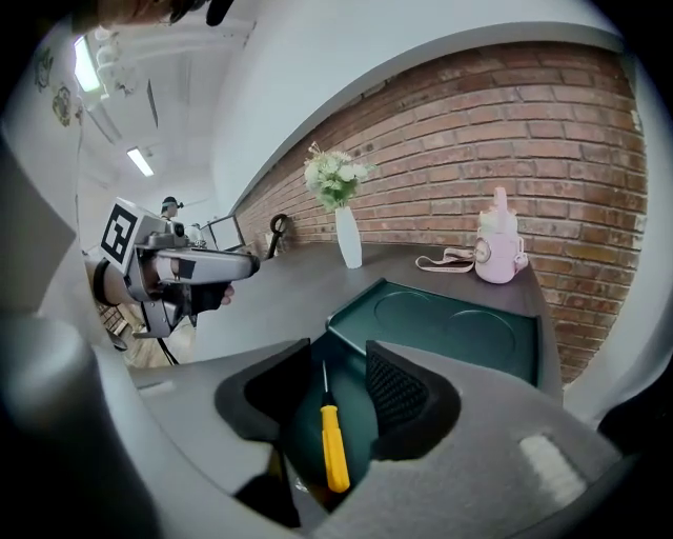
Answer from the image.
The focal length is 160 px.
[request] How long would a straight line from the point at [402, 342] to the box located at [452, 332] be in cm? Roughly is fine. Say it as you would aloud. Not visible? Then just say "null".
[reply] six centimetres
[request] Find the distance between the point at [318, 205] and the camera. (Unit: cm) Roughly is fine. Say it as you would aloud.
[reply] ninety-eight centimetres
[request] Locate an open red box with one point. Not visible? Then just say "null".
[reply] null
